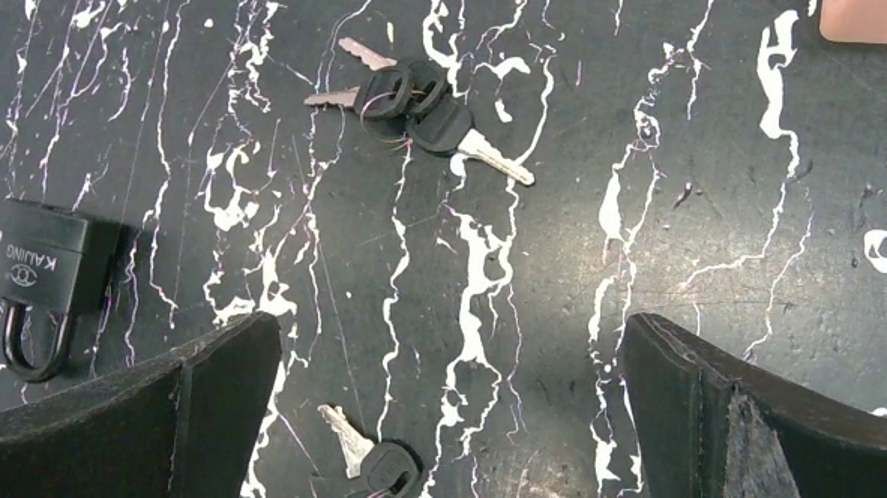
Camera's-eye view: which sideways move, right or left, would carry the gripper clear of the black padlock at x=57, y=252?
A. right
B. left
A
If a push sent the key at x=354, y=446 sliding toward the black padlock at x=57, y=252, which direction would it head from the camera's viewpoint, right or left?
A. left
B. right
A
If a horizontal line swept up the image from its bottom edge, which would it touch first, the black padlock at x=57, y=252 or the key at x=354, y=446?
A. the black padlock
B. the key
B
